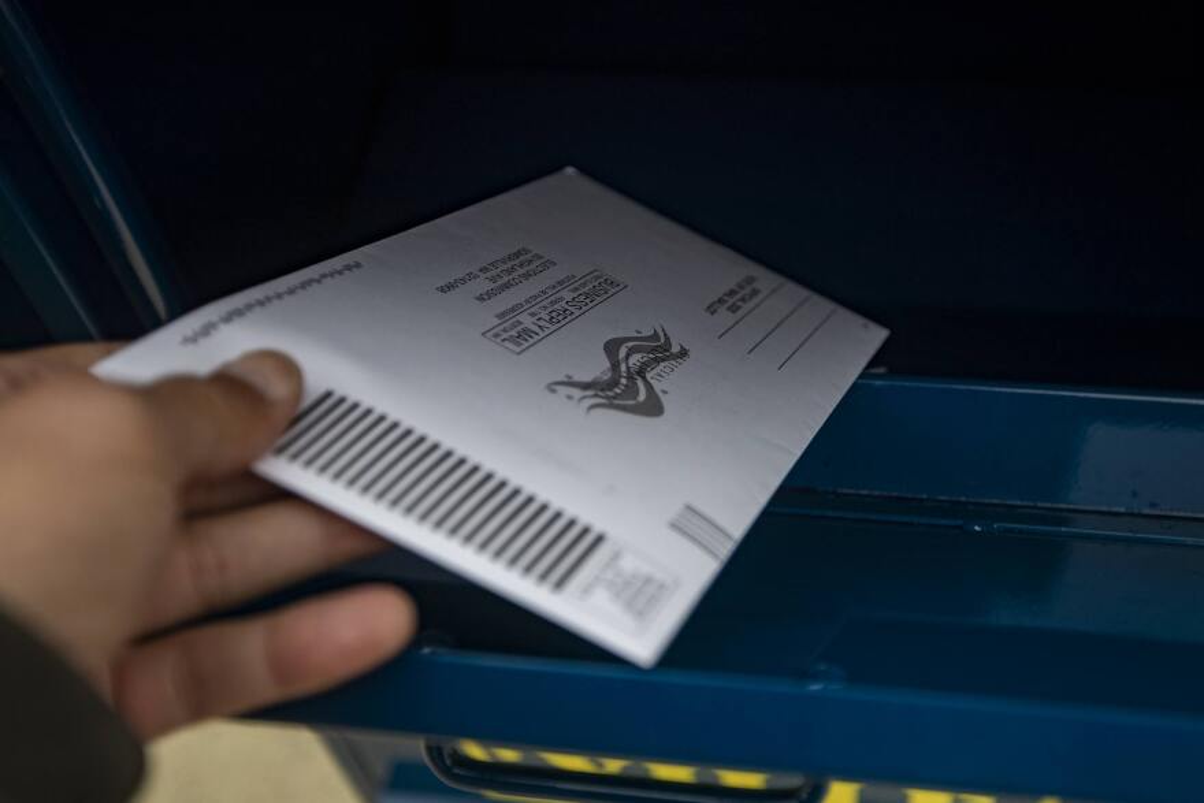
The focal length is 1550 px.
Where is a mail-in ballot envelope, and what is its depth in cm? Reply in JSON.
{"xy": [545, 400], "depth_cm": 36.8}
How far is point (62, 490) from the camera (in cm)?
30.9
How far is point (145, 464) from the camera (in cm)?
31.6
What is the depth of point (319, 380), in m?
0.35
